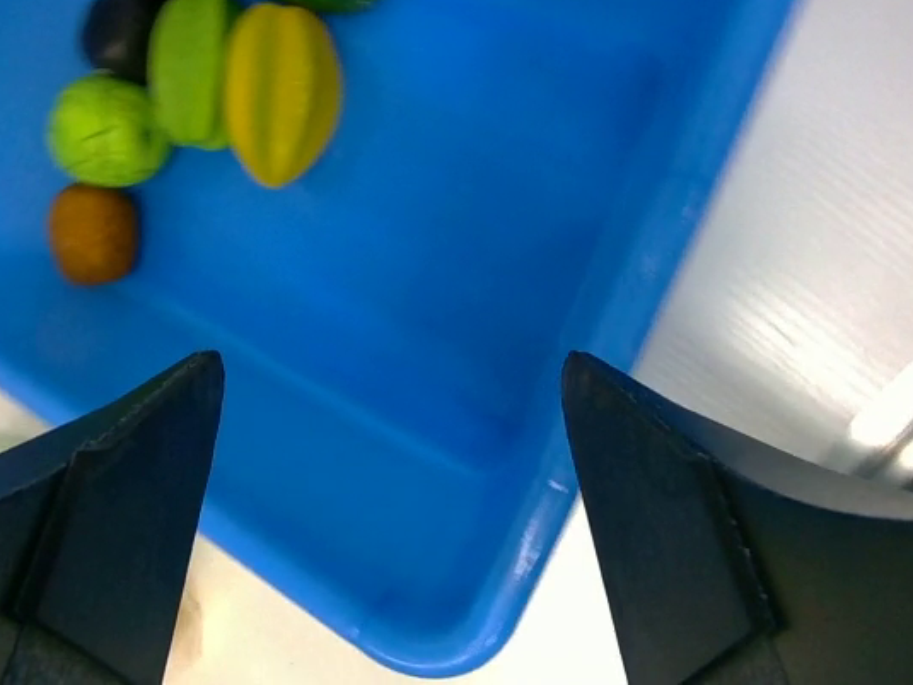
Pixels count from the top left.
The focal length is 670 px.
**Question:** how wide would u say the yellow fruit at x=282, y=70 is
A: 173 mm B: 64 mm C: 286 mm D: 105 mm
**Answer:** B

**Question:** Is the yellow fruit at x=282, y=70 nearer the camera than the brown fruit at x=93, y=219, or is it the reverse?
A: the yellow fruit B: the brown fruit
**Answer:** A

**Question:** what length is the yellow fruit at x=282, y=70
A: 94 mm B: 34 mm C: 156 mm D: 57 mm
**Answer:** A

